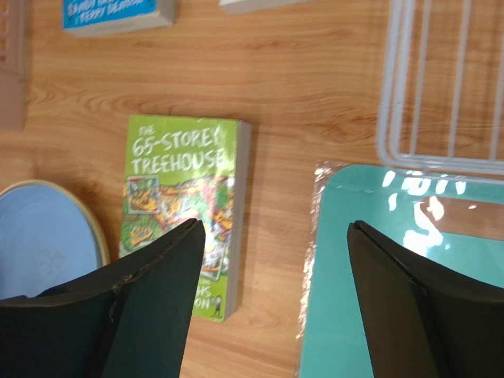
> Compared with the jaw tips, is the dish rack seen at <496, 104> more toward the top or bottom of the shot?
top
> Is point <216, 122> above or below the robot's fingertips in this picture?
above
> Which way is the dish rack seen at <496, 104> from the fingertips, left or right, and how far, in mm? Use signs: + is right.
185
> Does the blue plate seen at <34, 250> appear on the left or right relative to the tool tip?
left
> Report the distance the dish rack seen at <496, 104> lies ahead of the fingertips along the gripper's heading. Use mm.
149
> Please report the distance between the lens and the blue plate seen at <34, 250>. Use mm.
412
